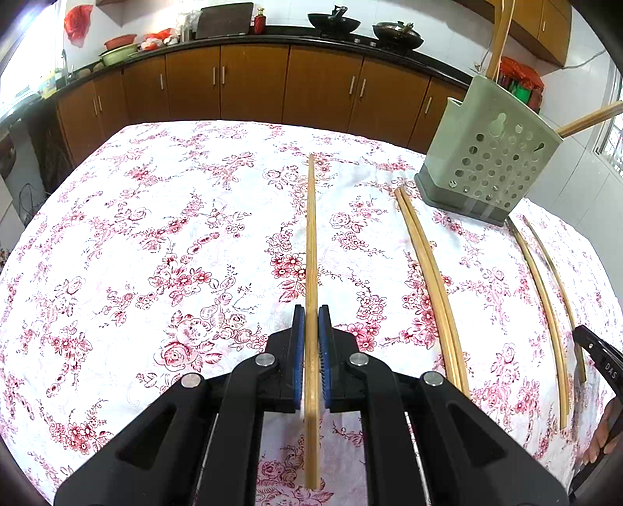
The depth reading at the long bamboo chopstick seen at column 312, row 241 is 0.160 meters.
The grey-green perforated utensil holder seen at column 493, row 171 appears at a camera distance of 0.175 meters.
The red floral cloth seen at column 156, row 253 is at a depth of 0.139 meters.
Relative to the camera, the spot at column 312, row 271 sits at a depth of 0.144 meters.
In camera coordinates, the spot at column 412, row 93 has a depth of 0.987 meters.
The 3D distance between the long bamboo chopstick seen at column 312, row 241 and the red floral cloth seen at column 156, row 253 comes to 0.108 meters.
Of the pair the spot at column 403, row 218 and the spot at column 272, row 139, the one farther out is the spot at column 272, row 139.
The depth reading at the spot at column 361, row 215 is 0.190 meters.
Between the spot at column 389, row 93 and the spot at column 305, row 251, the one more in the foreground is the spot at column 305, row 251.
